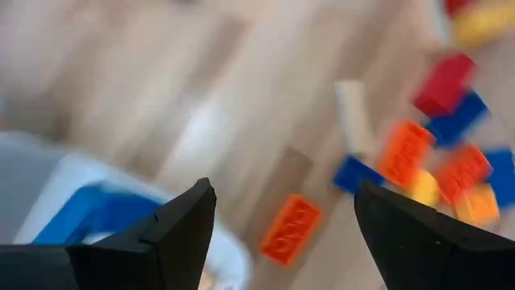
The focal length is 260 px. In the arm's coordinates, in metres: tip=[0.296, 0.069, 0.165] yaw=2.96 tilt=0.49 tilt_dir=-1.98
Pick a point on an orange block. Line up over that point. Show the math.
Orange block: at (291, 228)
Going straight down, the gripper lands at: (252, 186)
Gap right in the image ≈ 0.036 m
Gap up in the image ≈ -0.039 m
Image right, in the arm's axes = (cos(yaw), sin(yaw)) = (cos(2.96), sin(2.96)) = (-0.984, 0.181)
Image up, in the arm's axes = (-sin(yaw), cos(yaw)) = (-0.181, -0.984)
Move = gap right × image right + gap up × image up = 0.036 × (-0.984, 0.181) + (-0.039) × (-0.181, -0.984) = (-0.028, 0.045) m
Goal = tip + move = (0.296, 0.069) + (-0.028, 0.045) = (0.268, 0.114) m
Distance to move = √((-0.028)² + 0.045²) = 0.053 m
Lined up before moving (within 0.02 m)? 0.053 ≥ 0.02, so no
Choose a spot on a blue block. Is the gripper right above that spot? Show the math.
Blue block: at (88, 213)
Going straight down, the gripper lands at: (252, 186)
Gap right in the image ≈ -0.134 m
Gap up in the image ≈ -0.020 m
Image right, in the arm's axes = (cos(yaw), sin(yaw)) = (cos(2.96), sin(2.96)) = (-0.984, 0.181)
Image up, in the arm's axes = (-sin(yaw), cos(yaw)) = (-0.181, -0.984)
Move = gap right × image right + gap up × image up = -0.134 × (-0.984, 0.181) + (-0.020) × (-0.181, -0.984) = (0.135, -0.005) m
Goal = tip + move = (0.296, 0.069) + (0.135, -0.005) = (0.431, 0.064) m
Distance to move = √(0.135² + (-0.005)²) = 0.135 m
Lined up (within 0.02 m)? 0.135 ≥ 0.02, so no
